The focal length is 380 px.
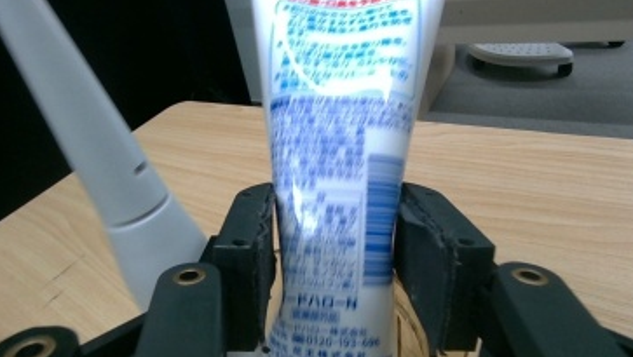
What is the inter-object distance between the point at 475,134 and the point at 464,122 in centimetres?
109.7

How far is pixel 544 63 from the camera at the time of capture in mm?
1457

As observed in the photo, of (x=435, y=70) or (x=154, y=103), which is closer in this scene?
(x=154, y=103)

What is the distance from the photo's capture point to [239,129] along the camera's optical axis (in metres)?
0.438

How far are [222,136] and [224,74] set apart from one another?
1230 millimetres

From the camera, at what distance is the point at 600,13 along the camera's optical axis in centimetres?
99.0

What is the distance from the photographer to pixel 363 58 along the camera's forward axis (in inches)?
3.43

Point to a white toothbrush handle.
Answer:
(100, 164)

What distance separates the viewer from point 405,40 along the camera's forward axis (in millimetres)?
87

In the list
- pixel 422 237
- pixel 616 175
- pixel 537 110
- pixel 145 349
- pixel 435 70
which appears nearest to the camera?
pixel 145 349

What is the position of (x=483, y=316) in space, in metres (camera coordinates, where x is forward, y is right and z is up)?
(0.070, 0.031, -0.025)

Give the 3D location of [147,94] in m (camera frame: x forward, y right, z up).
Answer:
(1.314, -0.594, 0.293)

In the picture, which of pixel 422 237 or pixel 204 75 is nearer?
pixel 422 237

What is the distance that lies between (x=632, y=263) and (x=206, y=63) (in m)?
1.494

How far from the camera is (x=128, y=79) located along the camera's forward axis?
1.243 m

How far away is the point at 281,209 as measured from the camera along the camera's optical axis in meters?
0.092

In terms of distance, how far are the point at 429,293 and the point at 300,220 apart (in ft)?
0.106

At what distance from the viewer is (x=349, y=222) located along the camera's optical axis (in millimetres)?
87
